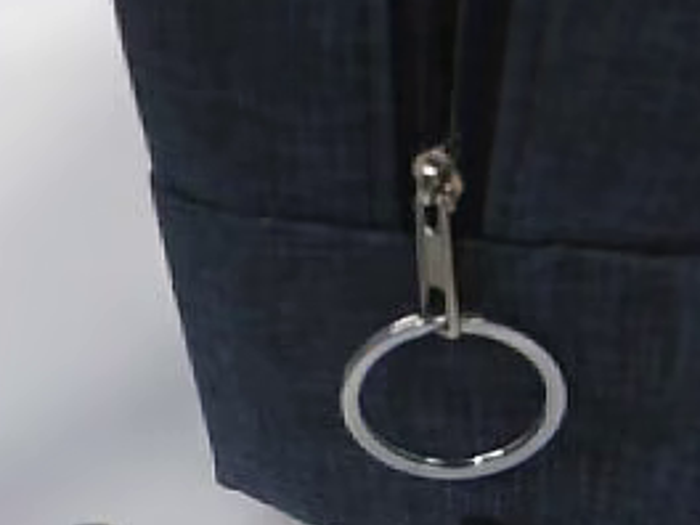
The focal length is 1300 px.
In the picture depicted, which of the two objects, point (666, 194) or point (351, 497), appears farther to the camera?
point (351, 497)

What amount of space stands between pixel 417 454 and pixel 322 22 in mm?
71

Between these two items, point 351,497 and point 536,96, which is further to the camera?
point 351,497

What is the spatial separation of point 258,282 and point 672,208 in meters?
0.060

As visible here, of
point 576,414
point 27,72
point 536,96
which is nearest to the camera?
point 536,96

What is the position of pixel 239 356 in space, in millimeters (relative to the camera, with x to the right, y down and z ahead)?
(-17, 15, 202)

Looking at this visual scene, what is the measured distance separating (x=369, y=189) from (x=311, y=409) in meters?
0.048

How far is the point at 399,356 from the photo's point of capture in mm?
185

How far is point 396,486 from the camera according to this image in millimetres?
211

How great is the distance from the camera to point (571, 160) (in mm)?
153

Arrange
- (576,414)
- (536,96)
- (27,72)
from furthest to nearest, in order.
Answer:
(27,72) > (576,414) > (536,96)

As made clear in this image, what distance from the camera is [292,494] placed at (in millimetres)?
227

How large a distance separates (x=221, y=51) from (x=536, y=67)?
4.1 cm

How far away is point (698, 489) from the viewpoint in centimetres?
18.3

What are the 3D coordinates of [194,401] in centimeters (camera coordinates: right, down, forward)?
(-3.4, 3.1, 28.6)

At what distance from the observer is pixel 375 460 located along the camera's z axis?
0.681ft

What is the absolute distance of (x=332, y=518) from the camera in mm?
228

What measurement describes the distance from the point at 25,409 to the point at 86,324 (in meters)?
0.029

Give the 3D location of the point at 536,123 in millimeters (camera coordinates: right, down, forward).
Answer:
(21, -16, 150)

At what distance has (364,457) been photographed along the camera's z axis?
0.208 meters

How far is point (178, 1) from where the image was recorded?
0.523 feet

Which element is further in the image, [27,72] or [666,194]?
[27,72]

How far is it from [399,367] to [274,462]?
0.044 m
